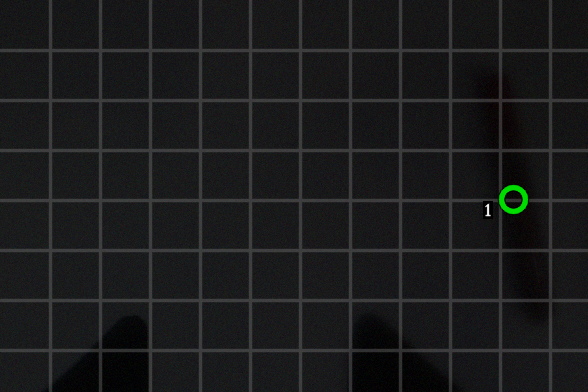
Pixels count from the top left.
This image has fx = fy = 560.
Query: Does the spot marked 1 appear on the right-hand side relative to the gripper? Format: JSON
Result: {"value": true}
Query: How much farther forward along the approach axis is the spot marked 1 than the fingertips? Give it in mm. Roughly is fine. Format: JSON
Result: {"value_mm": 155}
